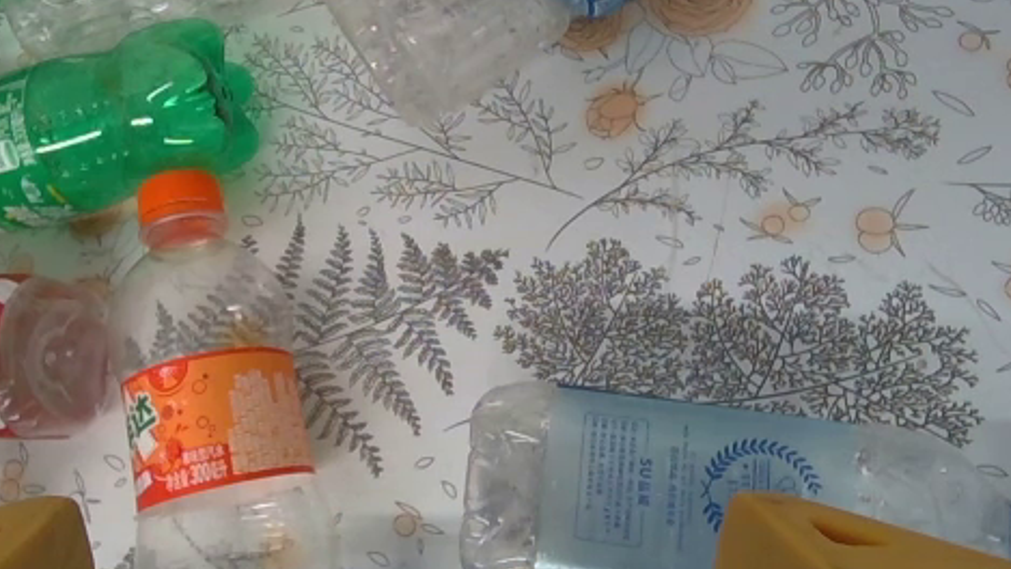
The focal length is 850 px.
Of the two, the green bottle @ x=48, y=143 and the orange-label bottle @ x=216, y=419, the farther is the green bottle.
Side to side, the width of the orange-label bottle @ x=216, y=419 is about 54 millimetres.
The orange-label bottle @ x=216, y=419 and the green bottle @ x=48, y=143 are 122 millimetres apart.
